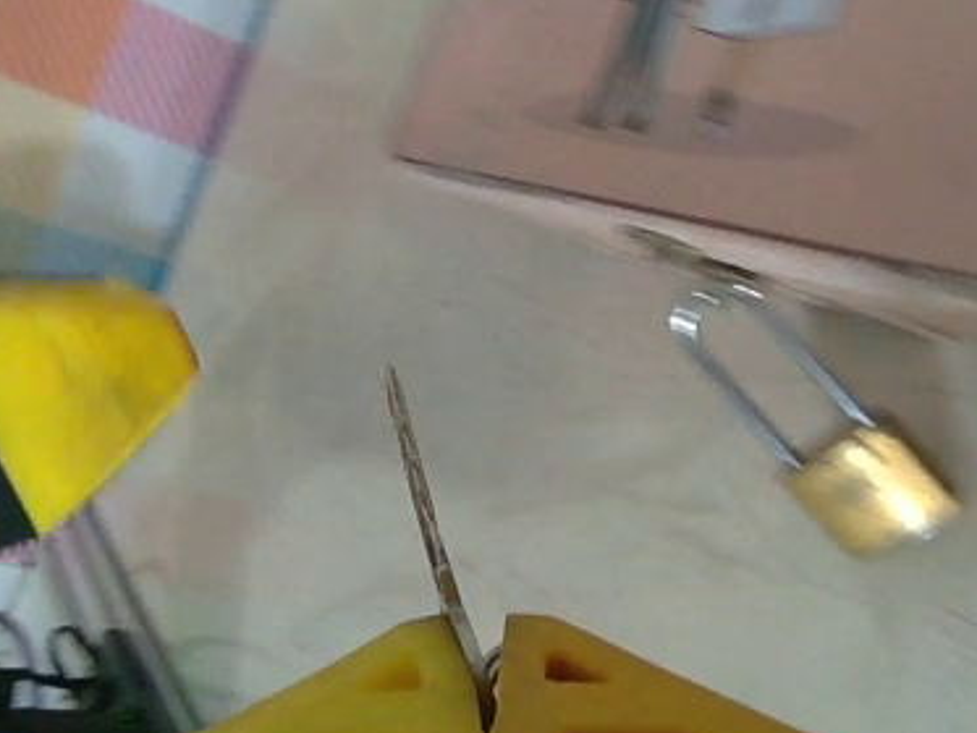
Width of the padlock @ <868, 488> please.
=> 0.025 m
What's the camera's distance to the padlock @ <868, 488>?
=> 0.231 m
